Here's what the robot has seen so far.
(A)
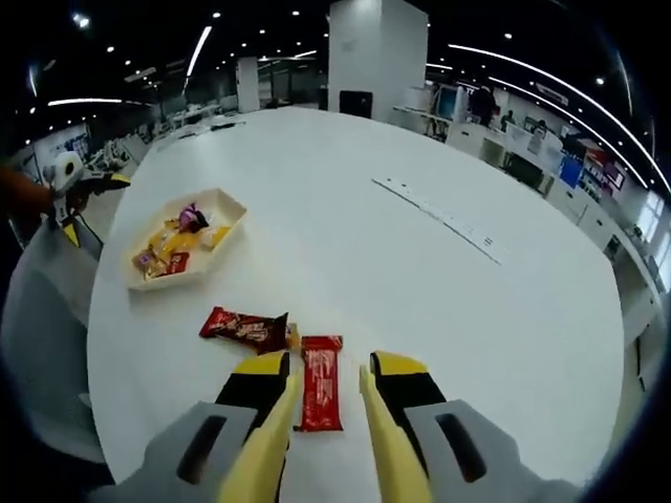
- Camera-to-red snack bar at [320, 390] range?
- About 0.146 m.
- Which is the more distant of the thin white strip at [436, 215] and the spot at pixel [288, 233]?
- The thin white strip at [436, 215].
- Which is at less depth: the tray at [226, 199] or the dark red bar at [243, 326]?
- The dark red bar.
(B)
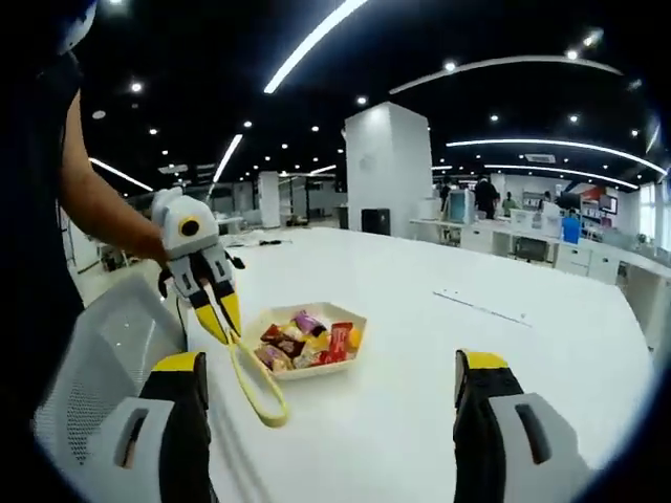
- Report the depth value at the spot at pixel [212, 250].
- About 0.261 m.
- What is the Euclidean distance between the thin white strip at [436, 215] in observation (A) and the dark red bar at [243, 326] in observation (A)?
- About 0.335 m.
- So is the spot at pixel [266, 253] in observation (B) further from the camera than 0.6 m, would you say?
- Yes.
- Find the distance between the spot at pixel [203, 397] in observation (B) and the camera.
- About 0.074 m.
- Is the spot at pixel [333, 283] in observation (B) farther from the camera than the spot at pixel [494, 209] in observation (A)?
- Yes.
